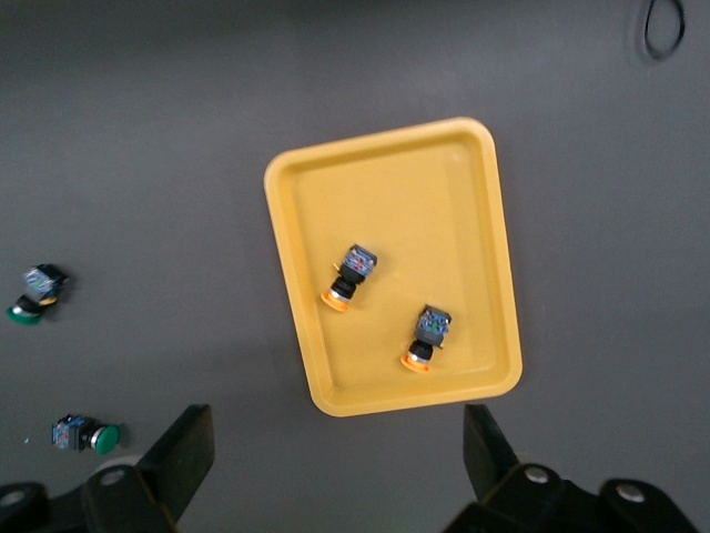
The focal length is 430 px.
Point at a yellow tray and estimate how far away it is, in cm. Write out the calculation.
Pixel: (411, 193)
Edges: (375, 135), (415, 405)
Size in the image = √((415 − 375)² + (405 − 135)²) = 273 px
Physical size ≈ 33.0 cm
Distance = focal length × physical size ÷ size in the image = 430 × 33.0 ÷ 273 = 52.0 cm
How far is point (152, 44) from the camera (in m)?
0.508
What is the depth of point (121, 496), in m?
0.097
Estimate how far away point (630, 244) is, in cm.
50.8
